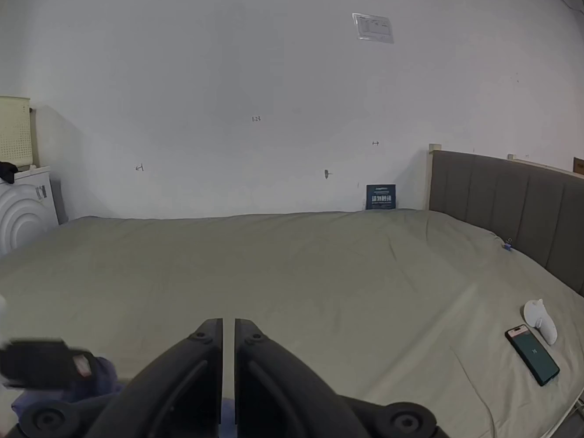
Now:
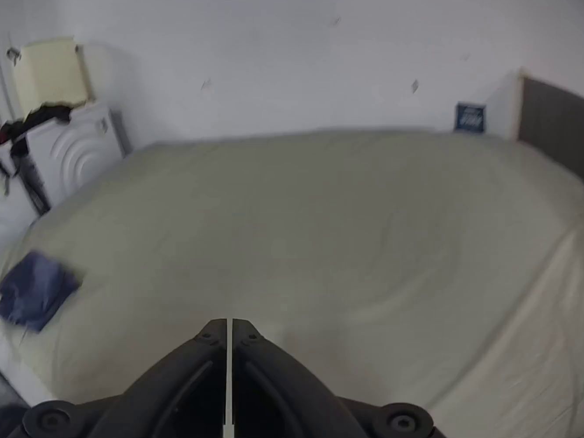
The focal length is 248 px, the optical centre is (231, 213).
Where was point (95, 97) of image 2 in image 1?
[39, 163]
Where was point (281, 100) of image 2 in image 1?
[204, 187]
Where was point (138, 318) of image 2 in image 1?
hidden
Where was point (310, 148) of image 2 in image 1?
[223, 233]
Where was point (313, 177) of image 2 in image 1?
[219, 260]
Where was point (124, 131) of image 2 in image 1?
[61, 201]
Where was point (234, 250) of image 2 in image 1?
[140, 321]
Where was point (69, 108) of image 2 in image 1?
[15, 169]
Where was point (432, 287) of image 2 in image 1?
[309, 350]
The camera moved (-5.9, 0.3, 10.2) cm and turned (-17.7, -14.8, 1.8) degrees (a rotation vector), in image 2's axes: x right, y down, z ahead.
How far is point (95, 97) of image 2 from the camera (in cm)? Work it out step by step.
In image 1: (39, 163)
Lens distortion: too large to triangulate
Estimated depth ≈ 137.9 cm
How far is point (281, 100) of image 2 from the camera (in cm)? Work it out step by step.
In image 1: (204, 187)
Lens distortion: too large to triangulate
Estimated depth ≈ 105.2 cm
